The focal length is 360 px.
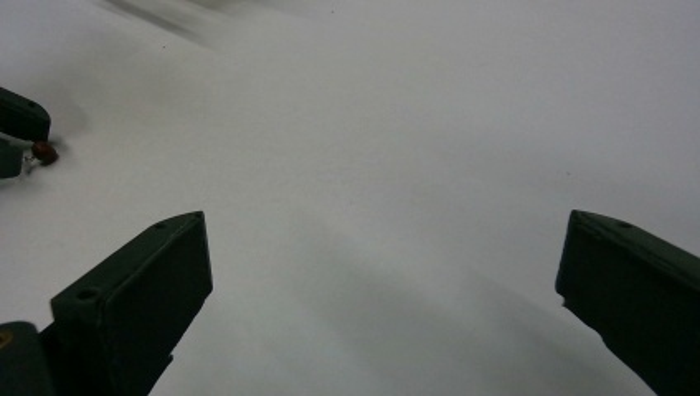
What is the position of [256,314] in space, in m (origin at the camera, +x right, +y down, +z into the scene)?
(-0.032, 0.041, 0.125)

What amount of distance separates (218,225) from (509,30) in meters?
0.188

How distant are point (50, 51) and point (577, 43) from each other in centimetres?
36.2

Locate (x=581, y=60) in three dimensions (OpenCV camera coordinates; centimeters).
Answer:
(11.7, -6.9, 17.9)

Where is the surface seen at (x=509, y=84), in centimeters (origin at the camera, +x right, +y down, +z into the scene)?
(7.9, -5.5, 17.6)

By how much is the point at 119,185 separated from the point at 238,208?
0.068m

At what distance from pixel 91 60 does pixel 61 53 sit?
0.036 metres

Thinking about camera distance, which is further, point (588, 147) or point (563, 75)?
point (563, 75)

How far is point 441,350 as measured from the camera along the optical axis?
109 millimetres

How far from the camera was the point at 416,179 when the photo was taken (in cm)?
14.9

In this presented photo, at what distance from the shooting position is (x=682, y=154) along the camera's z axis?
0.137 metres

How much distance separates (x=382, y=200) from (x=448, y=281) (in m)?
0.041

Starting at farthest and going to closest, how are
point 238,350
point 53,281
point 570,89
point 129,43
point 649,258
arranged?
point 129,43 > point 570,89 > point 53,281 > point 238,350 > point 649,258

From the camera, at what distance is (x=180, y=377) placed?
0.116m

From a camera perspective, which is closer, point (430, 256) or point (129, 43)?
point (430, 256)

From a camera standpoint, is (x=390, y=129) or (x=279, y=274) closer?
(x=279, y=274)

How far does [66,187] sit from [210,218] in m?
0.088

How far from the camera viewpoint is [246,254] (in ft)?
0.458

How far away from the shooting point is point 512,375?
0.102 meters

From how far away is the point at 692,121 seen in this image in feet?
0.480

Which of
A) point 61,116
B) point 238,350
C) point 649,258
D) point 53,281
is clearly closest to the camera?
point 649,258

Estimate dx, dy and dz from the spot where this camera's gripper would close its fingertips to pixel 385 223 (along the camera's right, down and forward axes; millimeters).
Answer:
(5, 3, 27)

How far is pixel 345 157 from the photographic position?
162 millimetres

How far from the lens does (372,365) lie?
0.109 metres

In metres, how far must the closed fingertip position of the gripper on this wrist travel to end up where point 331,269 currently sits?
0.031

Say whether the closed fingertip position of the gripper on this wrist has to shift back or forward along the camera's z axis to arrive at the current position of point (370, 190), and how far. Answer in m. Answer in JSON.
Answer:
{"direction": "forward", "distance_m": 0.037}

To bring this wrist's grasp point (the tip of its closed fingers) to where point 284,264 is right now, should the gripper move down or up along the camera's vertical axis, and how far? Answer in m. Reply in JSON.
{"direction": "down", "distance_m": 0.019}
